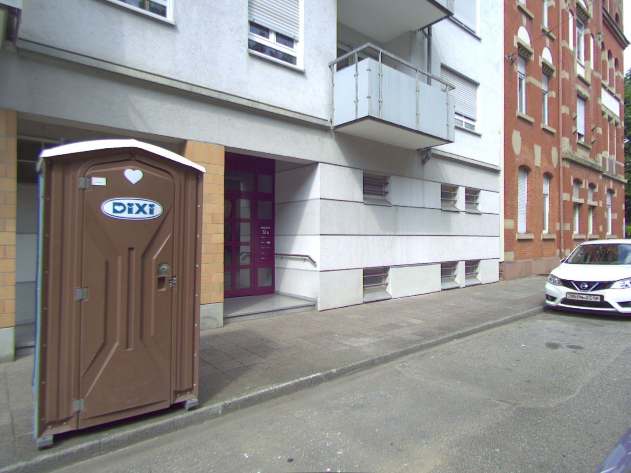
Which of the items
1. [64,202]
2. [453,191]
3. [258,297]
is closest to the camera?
[64,202]

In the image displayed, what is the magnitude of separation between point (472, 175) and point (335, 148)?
5.42 m

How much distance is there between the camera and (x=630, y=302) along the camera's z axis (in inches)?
273

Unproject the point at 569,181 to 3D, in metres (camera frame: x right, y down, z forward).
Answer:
(10.52, -2.17, 15.79)

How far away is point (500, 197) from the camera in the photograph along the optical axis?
1236 centimetres

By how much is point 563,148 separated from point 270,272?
45.5ft

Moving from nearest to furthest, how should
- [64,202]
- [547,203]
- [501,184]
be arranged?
[64,202] < [501,184] < [547,203]

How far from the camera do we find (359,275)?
8.28m

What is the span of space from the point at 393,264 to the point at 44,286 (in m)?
7.20

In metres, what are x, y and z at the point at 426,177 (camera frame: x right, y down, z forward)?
(2.84, -1.45, 9.84)

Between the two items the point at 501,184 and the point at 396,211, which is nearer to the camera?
the point at 396,211

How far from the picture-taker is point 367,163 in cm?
841

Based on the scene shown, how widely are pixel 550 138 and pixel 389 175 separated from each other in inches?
392

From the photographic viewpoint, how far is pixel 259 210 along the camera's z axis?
9.43 meters

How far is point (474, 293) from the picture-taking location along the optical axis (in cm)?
978

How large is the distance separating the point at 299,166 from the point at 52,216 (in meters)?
5.63

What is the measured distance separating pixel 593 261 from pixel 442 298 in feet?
10.5

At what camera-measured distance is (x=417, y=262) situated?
9537 mm

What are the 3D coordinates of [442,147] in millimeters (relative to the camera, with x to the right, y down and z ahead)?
(3390, -2286, 10268)

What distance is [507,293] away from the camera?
9.80 meters

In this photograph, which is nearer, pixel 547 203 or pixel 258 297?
pixel 258 297

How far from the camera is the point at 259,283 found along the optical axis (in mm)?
9382

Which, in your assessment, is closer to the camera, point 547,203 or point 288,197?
point 288,197
